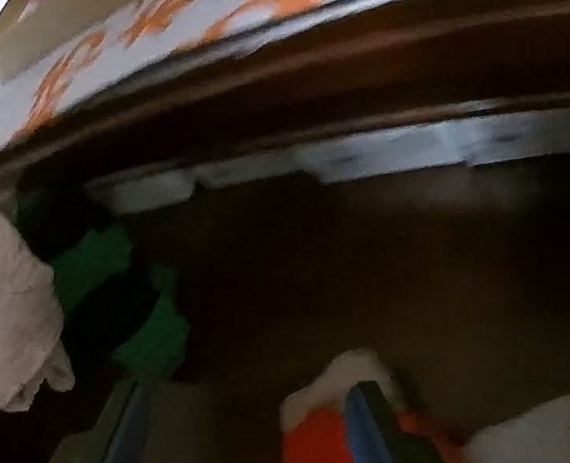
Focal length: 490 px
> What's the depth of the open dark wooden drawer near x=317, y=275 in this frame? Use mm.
286 mm
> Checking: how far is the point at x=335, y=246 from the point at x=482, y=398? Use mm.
123 mm
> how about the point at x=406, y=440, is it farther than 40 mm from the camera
Yes
